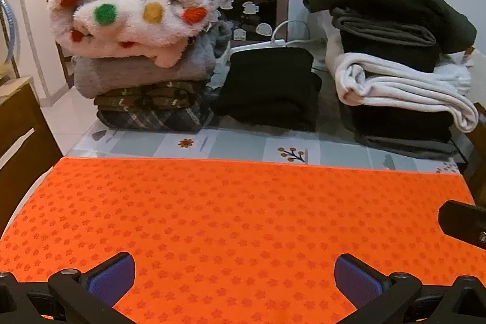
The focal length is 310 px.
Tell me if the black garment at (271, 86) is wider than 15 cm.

Yes

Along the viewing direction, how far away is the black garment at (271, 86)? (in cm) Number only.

55.9

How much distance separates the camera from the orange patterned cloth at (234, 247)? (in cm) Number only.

40.1

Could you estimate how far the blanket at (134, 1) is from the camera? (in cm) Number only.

38.7

